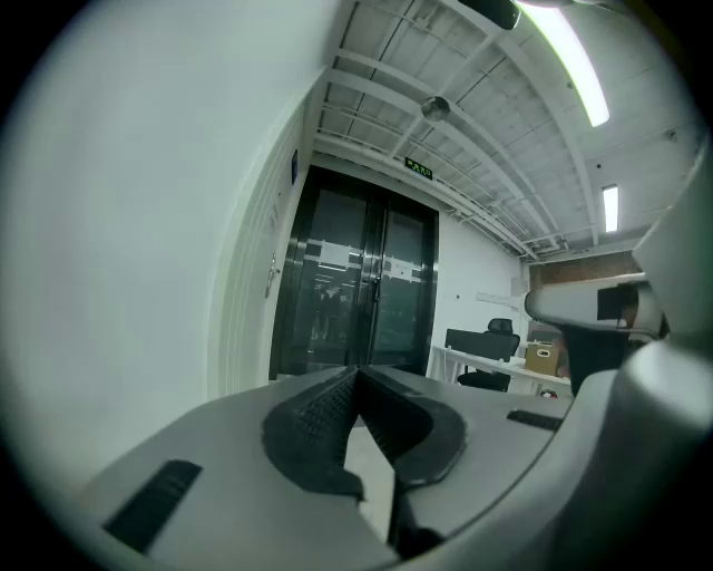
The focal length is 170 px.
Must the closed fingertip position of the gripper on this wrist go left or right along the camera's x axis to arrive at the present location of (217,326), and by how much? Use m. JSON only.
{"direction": "left", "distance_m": 0.364}

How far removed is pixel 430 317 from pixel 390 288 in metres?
0.666

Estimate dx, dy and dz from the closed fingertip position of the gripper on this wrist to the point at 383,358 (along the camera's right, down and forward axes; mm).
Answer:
(325, 825, 1814)

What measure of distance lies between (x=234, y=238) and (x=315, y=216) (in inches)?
61.43

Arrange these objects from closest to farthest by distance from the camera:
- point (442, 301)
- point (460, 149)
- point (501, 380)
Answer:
point (501, 380) < point (460, 149) < point (442, 301)

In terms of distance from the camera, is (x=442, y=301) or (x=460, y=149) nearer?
(x=460, y=149)

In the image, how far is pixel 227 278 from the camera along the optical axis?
1.217ft

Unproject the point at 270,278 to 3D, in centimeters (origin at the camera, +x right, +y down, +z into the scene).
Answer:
(-64.0, -5.7, 117.2)

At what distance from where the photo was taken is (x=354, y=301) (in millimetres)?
1861

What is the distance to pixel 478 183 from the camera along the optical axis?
169.6cm

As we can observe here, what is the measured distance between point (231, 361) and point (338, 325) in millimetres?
1259

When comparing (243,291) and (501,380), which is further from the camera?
(501,380)

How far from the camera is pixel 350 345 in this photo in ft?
5.955

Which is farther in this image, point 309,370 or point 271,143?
point 309,370

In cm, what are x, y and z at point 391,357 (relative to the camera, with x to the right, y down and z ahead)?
(43.7, 88.4, 196.2)

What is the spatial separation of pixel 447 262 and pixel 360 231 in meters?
1.308

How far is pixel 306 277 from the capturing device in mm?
1719

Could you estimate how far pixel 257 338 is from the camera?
41.56 inches

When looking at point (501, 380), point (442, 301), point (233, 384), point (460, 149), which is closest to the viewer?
point (233, 384)

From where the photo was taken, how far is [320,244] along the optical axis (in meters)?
1.785

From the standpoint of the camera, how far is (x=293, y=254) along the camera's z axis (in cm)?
160.8

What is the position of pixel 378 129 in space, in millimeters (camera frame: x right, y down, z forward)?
(223, -1583, 1336)

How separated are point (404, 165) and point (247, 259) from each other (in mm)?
1455

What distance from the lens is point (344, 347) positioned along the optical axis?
1797mm

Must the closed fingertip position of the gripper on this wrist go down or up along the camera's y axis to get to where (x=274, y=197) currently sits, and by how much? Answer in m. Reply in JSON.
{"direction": "up", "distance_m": 0.551}

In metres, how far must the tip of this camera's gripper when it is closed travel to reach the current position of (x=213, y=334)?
0.450

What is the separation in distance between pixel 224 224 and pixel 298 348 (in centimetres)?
154.1
